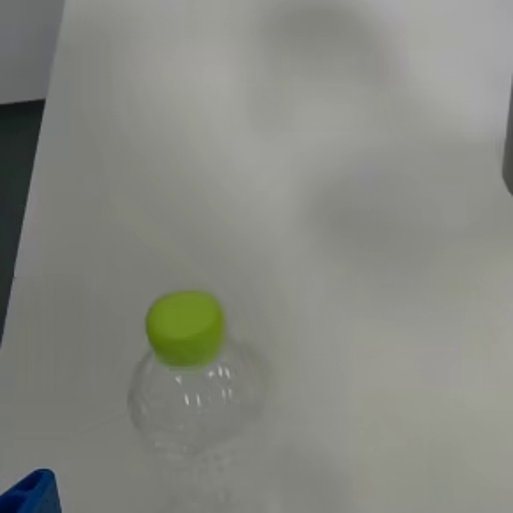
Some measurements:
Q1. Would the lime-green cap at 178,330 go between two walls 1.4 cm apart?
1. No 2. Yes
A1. 1. No

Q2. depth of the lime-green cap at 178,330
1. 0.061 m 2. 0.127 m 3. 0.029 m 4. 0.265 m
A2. 4. 0.265 m

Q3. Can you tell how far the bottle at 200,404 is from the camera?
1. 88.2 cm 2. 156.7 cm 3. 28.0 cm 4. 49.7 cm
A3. 3. 28.0 cm

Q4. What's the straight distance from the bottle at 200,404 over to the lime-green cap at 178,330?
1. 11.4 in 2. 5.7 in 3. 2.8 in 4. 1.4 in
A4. 4. 1.4 in

